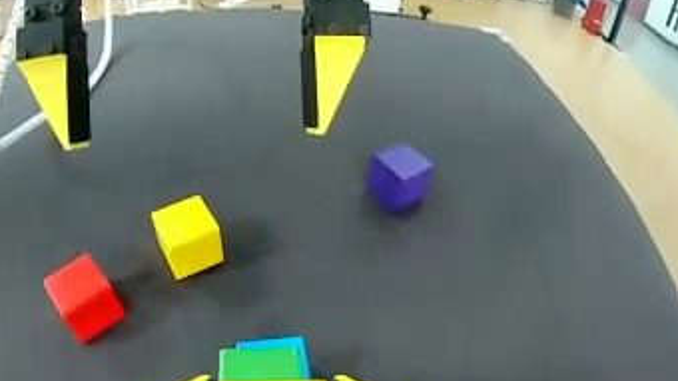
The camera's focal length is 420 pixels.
Making a two-panel strip of the red cube at (86, 302) and the purple cube at (401, 172) arranged as they are in the photo, which panel goes on the left, the red cube at (86, 302) or the purple cube at (401, 172)?
Answer: The red cube.
In a horizontally mirrored copy of this shot, the red cube at (86, 302) sits on which side of the purple cube at (401, 172), left or right?
Answer: Right.
If you read the image row by row starting at the bottom edge, which of the purple cube at (401, 172) or the yellow cube at (188, 234) comes up first?
Answer: The yellow cube.
